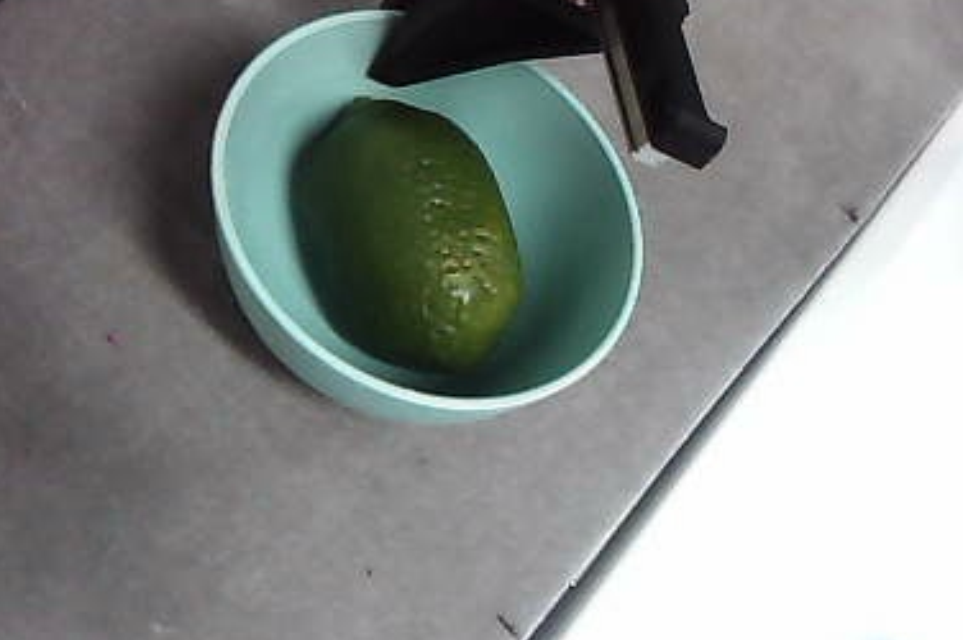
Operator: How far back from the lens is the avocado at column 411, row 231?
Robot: around 31.9 centimeters
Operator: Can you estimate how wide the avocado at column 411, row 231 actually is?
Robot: around 6.3 centimeters
